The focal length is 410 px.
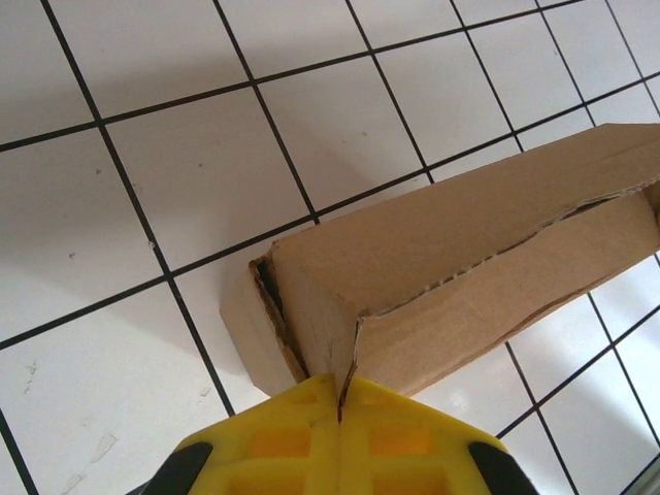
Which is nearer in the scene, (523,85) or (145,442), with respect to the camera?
(145,442)

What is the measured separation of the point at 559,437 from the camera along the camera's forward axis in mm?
311

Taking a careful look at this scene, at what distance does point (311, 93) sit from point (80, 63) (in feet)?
0.476

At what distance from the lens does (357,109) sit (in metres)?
0.300

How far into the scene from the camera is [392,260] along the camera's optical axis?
0.087m

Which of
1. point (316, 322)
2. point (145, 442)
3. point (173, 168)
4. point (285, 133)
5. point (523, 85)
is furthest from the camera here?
point (523, 85)

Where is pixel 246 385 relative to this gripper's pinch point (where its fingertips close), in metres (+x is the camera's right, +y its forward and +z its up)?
(-0.050, 0.150, -0.047)

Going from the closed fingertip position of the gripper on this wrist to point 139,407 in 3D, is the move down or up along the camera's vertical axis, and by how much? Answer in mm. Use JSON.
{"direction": "down", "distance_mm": 53}

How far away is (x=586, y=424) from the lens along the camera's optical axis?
32.2cm

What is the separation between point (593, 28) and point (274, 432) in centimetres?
50.7

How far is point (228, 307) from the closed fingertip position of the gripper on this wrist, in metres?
0.148

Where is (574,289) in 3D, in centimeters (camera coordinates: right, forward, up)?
(8.3, 13.6, -1.3)

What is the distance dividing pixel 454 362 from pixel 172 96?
0.765 ft

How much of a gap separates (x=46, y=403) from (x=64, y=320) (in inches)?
1.69

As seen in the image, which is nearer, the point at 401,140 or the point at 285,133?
the point at 285,133

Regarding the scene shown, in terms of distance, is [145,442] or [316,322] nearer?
[316,322]

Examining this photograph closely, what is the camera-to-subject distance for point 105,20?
25.1cm

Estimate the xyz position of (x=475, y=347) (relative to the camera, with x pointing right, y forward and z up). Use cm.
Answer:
(4.5, 12.3, -2.9)

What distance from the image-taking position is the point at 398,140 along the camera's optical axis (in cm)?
30.8

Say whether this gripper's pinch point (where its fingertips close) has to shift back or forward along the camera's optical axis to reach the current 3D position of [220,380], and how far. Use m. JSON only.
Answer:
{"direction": "forward", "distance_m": 0.145}

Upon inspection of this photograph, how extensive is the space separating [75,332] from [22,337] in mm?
25

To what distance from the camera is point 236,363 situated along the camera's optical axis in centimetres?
24.3

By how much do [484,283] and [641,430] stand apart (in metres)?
0.340

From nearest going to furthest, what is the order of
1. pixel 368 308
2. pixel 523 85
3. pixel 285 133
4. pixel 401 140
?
pixel 368 308, pixel 285 133, pixel 401 140, pixel 523 85

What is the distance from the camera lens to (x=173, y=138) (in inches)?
9.96

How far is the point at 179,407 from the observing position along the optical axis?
23.0 cm

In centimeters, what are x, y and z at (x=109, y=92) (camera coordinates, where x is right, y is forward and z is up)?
(-13.2, 24.5, 9.5)
